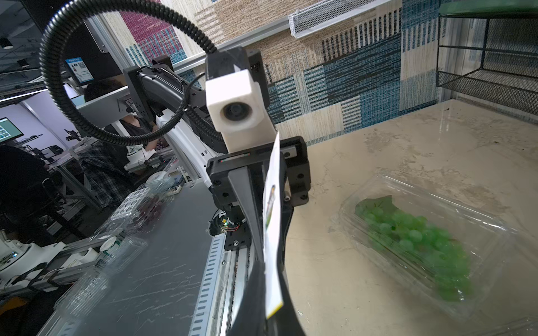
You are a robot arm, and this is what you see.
Q1. 10 cm forward along the gripper axis — would that still leave it short of the green-grape fruit box at pixel [421, 241]?
A1. yes

Q2. Is the target, the green-grape fruit box at pixel [421, 241], left or right of where the fingers are?
A2. right

